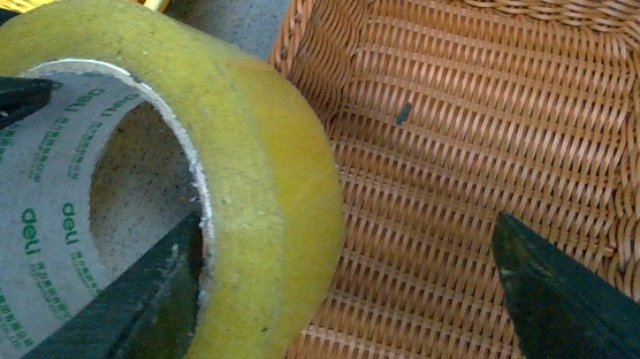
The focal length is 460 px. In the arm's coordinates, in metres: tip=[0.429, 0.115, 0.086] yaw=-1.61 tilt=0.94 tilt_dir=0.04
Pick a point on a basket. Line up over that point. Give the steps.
Basket: pixel (474, 45)
Spot straight below the gripper: (339, 235)
Error right in the image ≈ 0.086 m
Error up in the image ≈ 0.142 m
Image right, in the arm's axes = (cos(yaw), sin(yaw)) = (cos(-1.61), sin(-1.61)) = (-0.039, -0.999)
Image up, in the arm's axes = (-sin(yaw), cos(yaw)) = (0.999, -0.039)
Move = error right × image right + error up × image up = 0.086 × (-0.039, -0.999) + 0.142 × (0.999, -0.039) = (0.139, -0.091) m
Target = tip + move = (0.429, 0.115) + (0.139, -0.091) = (0.568, 0.024) m
Distance to move = √(0.139² + (-0.091)²) = 0.166 m
Lined up already (within 0.02 m)? 0.166 ≥ 0.02, so no
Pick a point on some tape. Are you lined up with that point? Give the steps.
Tape: pixel (31, 267)
Spot straight below the gripper: (339, 235)
Error right in the image ≈ -0.093 m
Error up in the image ≈ -0.007 m
Image right, in the arm's axes = (cos(yaw), sin(yaw)) = (cos(-1.61), sin(-1.61)) = (-0.039, -0.999)
Image up, in the arm's axes = (-sin(yaw), cos(yaw)) = (0.999, -0.039)
Move = error right × image right + error up × image up = -0.093 × (-0.039, -0.999) + (-0.007) × (0.999, -0.039) = (-0.003, 0.093) m
Target = tip + move = (0.429, 0.115) + (-0.003, 0.093) = (0.426, 0.208) m
Distance to move = √((-0.003)² + 0.093²) = 0.093 m
Lined up (within 0.02 m)? 0.093 ≥ 0.02, so no
